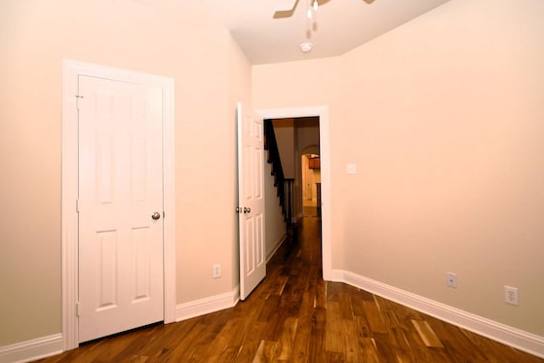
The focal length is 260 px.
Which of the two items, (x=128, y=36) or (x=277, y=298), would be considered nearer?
(x=128, y=36)

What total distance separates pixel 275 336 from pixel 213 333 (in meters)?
0.51

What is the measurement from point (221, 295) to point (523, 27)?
3293mm

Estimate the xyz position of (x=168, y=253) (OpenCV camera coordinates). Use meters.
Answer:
(-0.92, 0.64, 2.30)

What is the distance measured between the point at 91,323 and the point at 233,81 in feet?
8.23

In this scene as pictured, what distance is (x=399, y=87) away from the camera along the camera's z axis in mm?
2606

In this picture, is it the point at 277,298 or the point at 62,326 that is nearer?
the point at 62,326

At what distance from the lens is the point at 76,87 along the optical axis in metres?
1.93

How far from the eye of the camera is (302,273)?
3.43 metres

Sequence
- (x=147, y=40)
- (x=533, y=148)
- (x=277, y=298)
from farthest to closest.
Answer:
1. (x=277, y=298)
2. (x=147, y=40)
3. (x=533, y=148)

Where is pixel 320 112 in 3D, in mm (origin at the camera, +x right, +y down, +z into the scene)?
(604, -874, 3201)

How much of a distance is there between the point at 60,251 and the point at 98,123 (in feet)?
3.29

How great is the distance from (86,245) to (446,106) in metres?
3.21

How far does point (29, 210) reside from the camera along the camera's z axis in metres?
1.80

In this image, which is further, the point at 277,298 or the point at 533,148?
the point at 277,298

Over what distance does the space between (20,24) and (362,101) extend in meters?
3.07

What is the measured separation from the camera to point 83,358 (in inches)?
72.2

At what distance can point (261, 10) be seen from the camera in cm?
227

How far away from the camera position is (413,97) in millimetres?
2492

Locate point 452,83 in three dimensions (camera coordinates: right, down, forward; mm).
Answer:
(1564, -856, 2209)

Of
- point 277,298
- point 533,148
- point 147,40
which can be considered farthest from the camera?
point 277,298

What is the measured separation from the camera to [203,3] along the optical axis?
2173mm

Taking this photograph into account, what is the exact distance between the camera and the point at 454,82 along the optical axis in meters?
2.20
